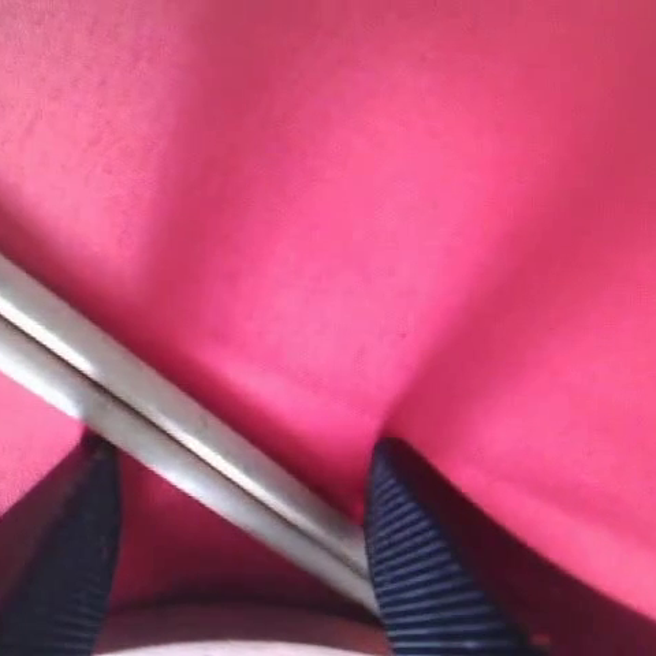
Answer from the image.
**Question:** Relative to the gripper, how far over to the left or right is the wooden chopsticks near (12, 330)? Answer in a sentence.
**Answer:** The lateral offset of the wooden chopsticks near (12, 330) from the gripper fingertips is 35 millimetres left.

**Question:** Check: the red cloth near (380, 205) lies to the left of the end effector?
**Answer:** no

